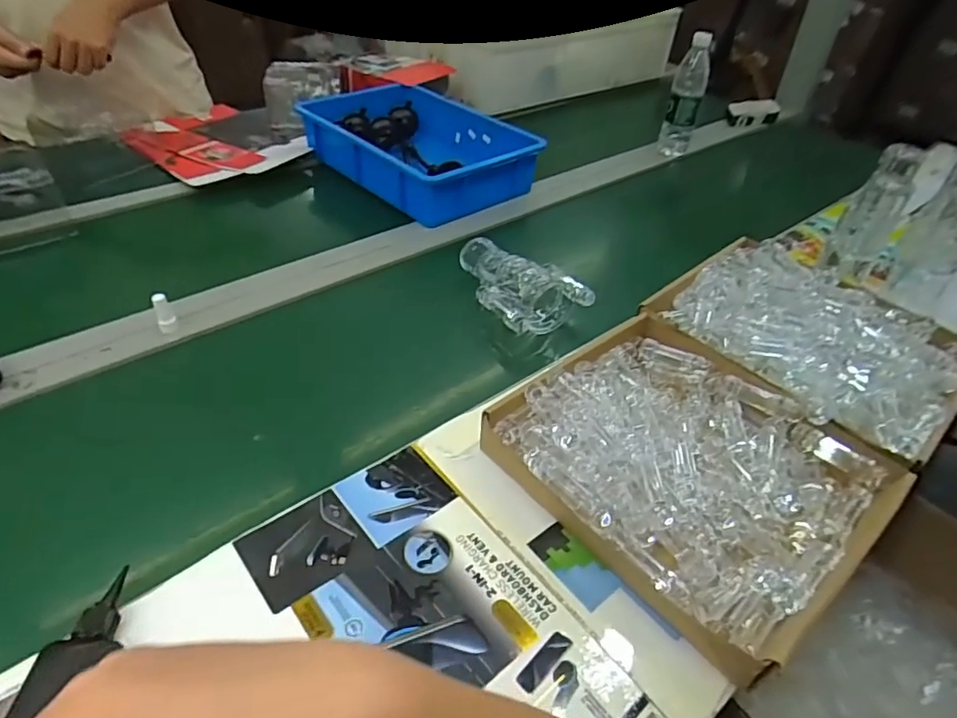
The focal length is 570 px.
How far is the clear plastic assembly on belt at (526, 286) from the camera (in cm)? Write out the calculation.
Opposite edges: (471, 239), (585, 307)
Physical size ≈ 18.2 cm
Apparent size = √((585 − 471)² + (307 − 239)²) = 133 px
Depth = focal length × physical size ÷ apparent size = 570 × 18.2 ÷ 133 = 78.0 cm
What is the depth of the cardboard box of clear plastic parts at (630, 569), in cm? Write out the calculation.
Opposite edges: (572, 353), (837, 595)
Physical size ≈ 34.5 cm
Apparent size = √((837 − 572)² + (595 − 353)²) = 359 px
Depth = focal length × physical size ÷ apparent size = 570 × 34.5 ÷ 359 = 54.8 cm
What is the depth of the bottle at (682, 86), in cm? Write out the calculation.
Opposite edges: (704, 30), (669, 157)
Physical size ≈ 27.9 cm
Apparent size = √((704 − 669)² + (157 − 30)²) = 132 px
Depth = focal length × physical size ÷ apparent size = 570 × 27.9 ÷ 132 = 120.5 cm
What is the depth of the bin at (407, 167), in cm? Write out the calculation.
Opposite edges: (299, 102), (522, 196)
Physical size ≈ 44.9 cm
Apparent size = √((522 − 299)² + (196 − 102)²) = 242 px
Depth = focal length × physical size ÷ apparent size = 570 × 44.9 ÷ 242 = 105.8 cm
